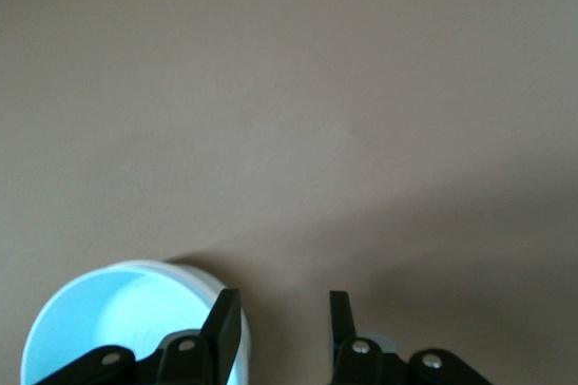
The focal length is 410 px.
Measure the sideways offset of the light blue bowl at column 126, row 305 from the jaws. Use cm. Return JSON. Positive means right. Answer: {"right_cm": -10.1}
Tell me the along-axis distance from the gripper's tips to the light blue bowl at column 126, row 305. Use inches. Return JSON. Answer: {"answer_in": 3.0}
